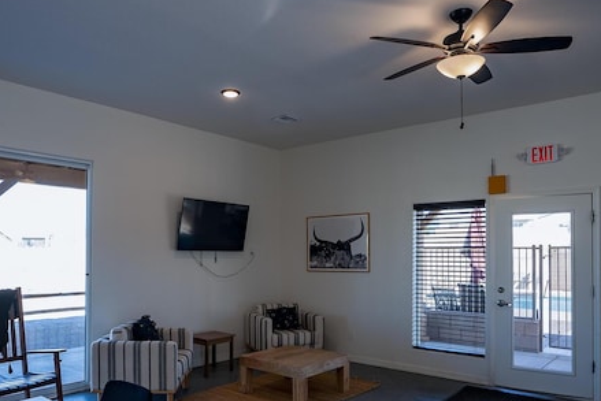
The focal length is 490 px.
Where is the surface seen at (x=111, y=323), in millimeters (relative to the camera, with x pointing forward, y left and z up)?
(5076, 2028, -1323)

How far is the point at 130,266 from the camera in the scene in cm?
534

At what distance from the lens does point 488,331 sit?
17.5ft

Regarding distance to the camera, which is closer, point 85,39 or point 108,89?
point 85,39

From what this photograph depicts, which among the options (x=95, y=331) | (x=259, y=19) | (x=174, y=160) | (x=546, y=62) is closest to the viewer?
(x=259, y=19)

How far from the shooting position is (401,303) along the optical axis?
19.6 ft

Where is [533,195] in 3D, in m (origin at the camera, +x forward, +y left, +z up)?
(5.19, -2.42, 0.05)

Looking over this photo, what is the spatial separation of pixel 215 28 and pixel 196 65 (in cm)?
71

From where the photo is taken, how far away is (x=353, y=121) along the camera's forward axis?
5831 mm

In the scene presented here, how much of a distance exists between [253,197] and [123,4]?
404 centimetres

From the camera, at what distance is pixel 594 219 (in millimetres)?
4827

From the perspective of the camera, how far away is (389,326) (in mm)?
6044

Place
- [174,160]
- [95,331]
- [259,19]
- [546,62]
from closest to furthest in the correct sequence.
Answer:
[259,19] → [546,62] → [95,331] → [174,160]

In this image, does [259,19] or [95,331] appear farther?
[95,331]

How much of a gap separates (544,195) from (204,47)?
3675mm

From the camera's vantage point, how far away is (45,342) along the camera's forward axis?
185 inches

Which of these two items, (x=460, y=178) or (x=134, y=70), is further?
(x=460, y=178)

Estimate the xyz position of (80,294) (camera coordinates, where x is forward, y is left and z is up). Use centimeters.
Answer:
(495, 230, -99)

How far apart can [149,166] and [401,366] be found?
385 cm

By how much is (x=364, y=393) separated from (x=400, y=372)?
1.02 metres

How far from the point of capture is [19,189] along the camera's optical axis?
15.2ft

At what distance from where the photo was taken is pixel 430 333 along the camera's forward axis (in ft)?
19.0

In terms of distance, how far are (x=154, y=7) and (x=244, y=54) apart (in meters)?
0.88
